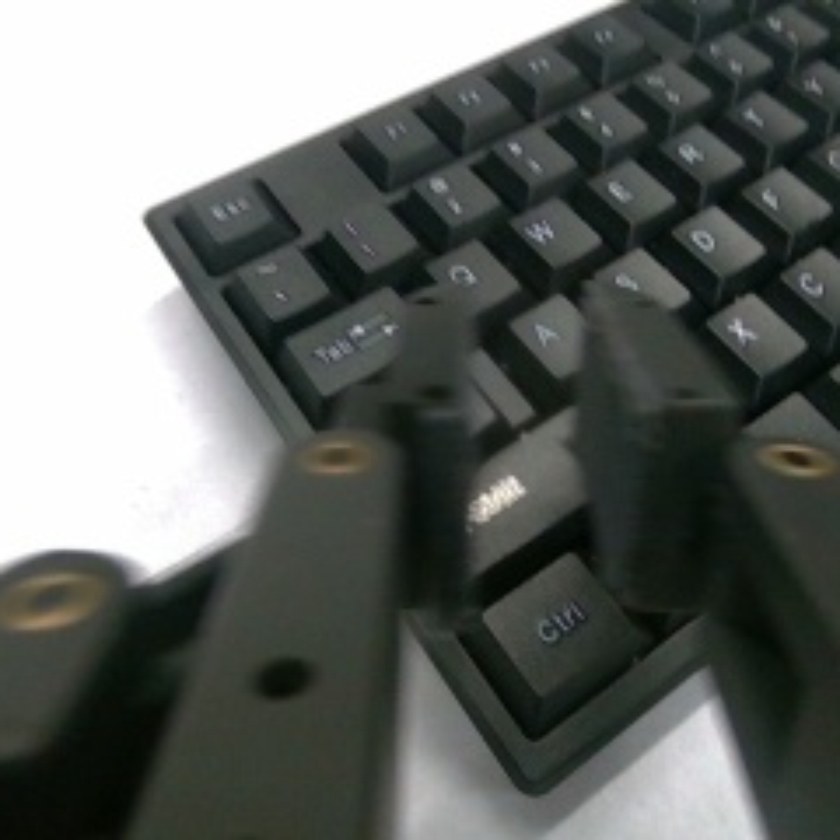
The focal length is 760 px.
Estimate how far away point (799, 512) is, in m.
0.072
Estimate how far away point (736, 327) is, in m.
0.131
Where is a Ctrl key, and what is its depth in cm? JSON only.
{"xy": [551, 638], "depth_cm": 10.5}
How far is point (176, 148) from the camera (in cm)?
18.3
